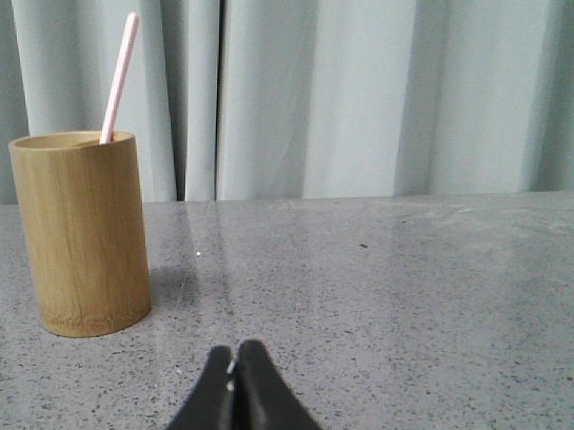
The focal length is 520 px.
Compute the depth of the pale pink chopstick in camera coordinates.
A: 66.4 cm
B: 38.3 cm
B: 38.3 cm
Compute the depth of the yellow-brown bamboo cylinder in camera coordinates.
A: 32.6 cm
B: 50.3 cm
A: 32.6 cm
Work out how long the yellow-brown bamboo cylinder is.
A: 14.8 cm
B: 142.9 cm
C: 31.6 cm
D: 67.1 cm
A: 14.8 cm
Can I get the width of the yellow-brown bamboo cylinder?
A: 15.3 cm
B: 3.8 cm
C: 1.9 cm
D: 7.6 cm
D: 7.6 cm
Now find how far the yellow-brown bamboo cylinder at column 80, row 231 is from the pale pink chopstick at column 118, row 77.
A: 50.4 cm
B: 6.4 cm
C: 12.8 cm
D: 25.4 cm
C: 12.8 cm
